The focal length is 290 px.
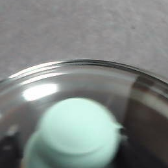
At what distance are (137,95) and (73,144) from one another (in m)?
0.085

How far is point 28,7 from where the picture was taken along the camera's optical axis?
495 millimetres

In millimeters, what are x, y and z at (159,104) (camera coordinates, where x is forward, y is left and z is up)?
(174, -43, -12)

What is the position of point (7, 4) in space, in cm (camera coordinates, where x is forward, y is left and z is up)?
(50.2, 13.4, 13.8)

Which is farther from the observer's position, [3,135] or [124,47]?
[124,47]

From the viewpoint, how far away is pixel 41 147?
106 millimetres

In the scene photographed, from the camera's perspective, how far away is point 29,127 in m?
0.167

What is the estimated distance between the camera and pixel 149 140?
0.570 feet

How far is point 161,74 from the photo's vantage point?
1.256ft

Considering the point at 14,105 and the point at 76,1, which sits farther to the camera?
the point at 76,1

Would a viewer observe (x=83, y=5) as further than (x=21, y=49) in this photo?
Yes

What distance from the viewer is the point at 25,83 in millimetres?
177

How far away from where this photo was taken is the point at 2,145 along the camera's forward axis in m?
0.104

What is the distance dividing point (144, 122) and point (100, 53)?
0.246 metres

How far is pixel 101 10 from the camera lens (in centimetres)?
48.2

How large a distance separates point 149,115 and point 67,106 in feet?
0.256

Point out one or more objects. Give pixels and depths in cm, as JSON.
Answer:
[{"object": "mint knob", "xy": [76, 139], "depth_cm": 10.4}]

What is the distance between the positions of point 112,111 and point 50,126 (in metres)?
0.084
